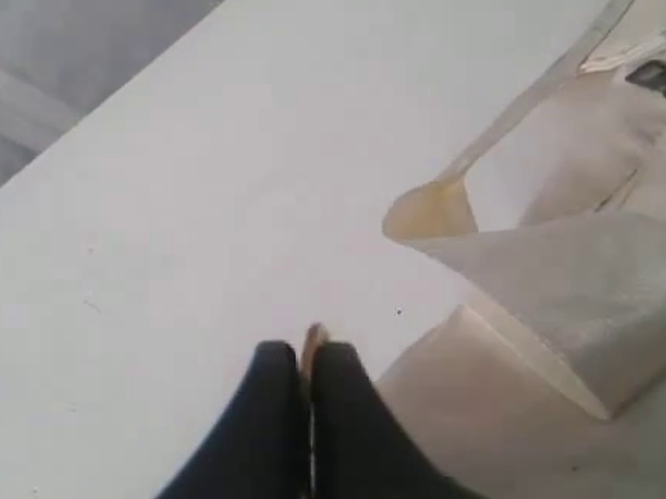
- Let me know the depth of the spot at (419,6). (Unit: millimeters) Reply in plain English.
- Depth: 401 mm.
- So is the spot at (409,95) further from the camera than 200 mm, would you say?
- Yes.
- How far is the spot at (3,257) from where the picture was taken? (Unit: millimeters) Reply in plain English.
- Approximately 529 mm.
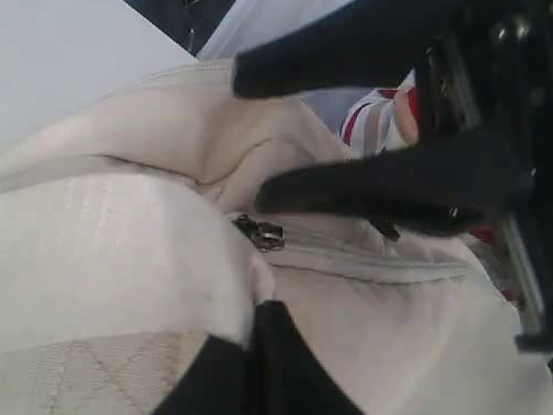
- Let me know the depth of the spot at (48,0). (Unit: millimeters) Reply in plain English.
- Depth: 576 mm.
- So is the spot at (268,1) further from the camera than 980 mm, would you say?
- Yes.
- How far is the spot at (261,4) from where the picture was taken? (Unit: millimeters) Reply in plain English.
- Approximately 2139 mm.
